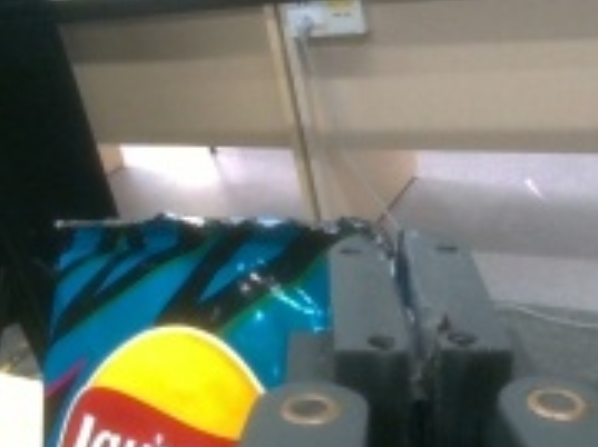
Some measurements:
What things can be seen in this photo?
A shiny chip bag, grey gripper jaws, a power socket with a plug and white cable, beige panels and a grey floor are in view.
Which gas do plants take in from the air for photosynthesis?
Carbon dioxide
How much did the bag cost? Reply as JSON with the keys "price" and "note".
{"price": null, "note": "The photo doesn't show what the bag cost."}
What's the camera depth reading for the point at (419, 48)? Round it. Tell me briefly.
Looks like 1.4 m.
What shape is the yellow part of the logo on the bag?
The yellow part of the logo is rounded, like the top of a circle.
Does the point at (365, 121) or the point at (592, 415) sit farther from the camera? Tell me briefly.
The point at (365, 121) is the farther one.
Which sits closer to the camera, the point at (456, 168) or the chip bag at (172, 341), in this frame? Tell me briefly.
That would be the chip bag at (172, 341).
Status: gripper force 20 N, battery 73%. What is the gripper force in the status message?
20 N
